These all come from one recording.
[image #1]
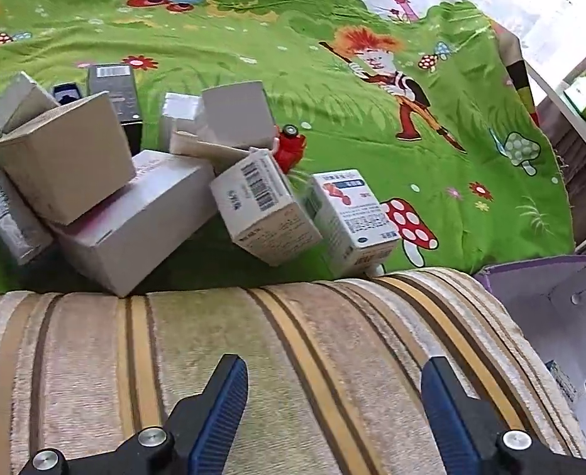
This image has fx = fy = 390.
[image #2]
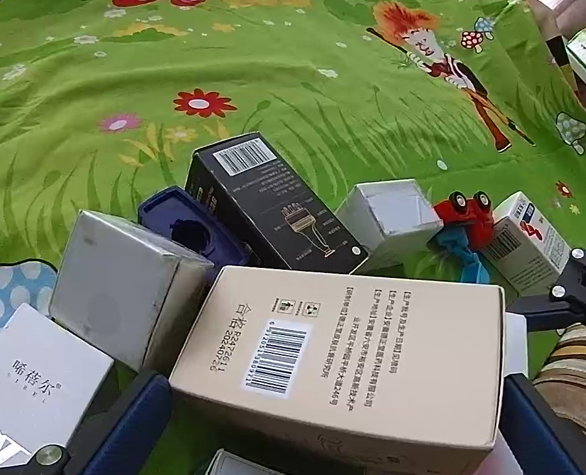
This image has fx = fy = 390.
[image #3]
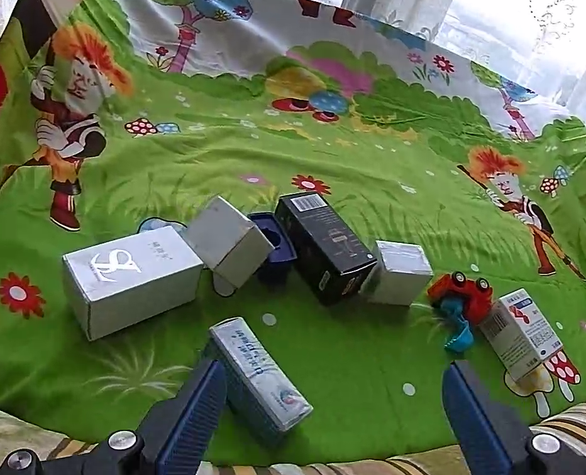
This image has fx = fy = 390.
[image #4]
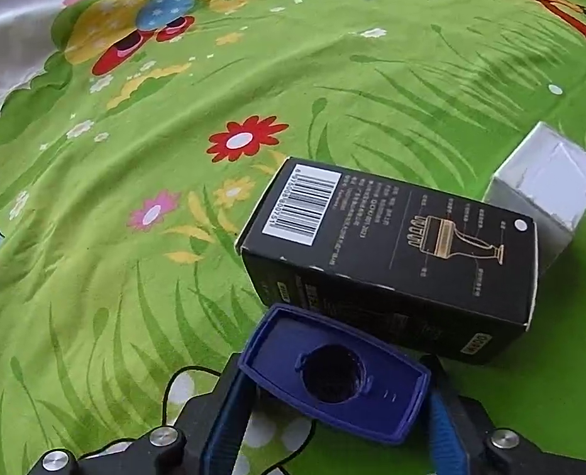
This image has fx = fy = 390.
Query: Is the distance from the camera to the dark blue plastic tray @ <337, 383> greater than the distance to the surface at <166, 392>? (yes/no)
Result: no
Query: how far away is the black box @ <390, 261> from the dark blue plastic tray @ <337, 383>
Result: approx. 0.037 metres
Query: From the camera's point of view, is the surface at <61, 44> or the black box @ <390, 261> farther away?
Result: the surface at <61, 44>
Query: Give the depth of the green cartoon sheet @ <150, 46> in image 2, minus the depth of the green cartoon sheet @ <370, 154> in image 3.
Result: -0.219 metres
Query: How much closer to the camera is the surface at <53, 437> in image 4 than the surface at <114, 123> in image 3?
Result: 0.260 metres
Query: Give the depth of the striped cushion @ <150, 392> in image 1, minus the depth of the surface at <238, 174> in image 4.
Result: -0.058 metres
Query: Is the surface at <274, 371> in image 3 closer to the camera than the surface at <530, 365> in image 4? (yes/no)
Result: no
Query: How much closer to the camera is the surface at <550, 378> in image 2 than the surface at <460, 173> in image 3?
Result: 0.320 metres
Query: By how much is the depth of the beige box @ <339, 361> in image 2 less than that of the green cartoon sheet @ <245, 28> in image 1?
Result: 0.371 metres
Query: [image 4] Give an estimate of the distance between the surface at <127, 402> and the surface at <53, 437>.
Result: approx. 0.041 metres
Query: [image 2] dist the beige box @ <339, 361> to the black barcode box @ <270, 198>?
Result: approx. 0.085 metres
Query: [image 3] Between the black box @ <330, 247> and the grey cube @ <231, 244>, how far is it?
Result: approx. 0.075 metres
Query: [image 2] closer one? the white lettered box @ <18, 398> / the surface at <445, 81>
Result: the white lettered box @ <18, 398>
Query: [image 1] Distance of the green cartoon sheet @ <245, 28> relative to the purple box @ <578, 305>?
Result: approx. 0.633 metres
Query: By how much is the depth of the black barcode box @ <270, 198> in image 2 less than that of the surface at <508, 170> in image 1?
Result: 0.273 metres
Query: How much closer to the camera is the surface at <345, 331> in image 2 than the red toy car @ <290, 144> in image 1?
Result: 0.190 metres
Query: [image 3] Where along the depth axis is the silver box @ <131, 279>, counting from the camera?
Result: approx. 0.209 metres
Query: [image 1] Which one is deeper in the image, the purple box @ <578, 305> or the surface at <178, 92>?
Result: the purple box @ <578, 305>
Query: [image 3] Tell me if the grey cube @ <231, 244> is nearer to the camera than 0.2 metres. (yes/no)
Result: no
